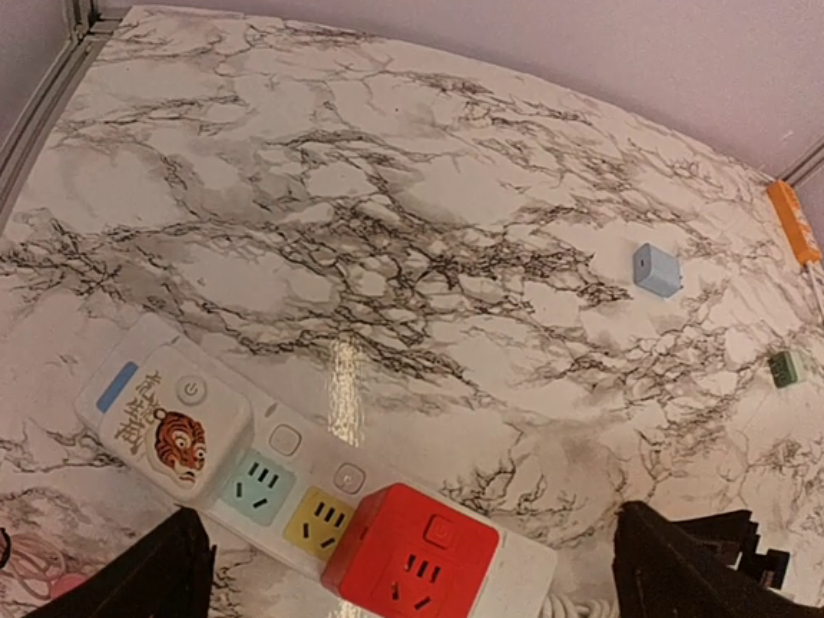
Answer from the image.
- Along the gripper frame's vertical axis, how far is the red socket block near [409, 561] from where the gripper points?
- 9.9 cm down
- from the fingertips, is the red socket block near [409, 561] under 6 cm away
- no
